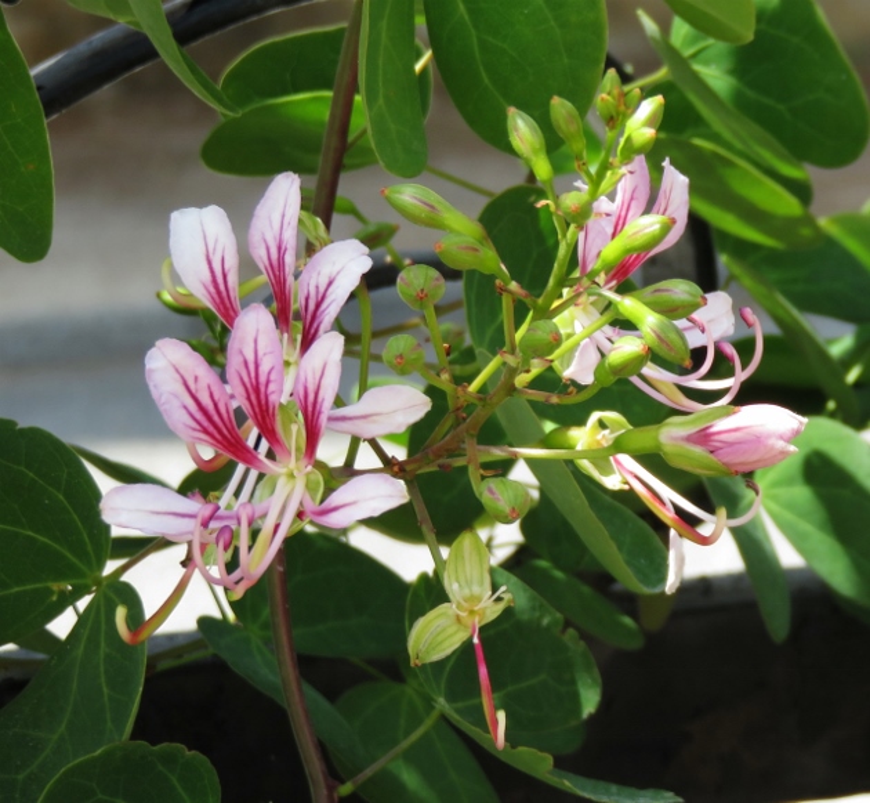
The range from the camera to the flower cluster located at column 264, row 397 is 10.2in.
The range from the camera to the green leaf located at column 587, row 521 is 10.9in.
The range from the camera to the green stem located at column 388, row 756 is 12.5in.
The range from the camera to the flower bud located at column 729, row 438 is 10.2in.
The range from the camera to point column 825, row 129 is 16.2in.
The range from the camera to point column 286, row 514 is 10.1in.
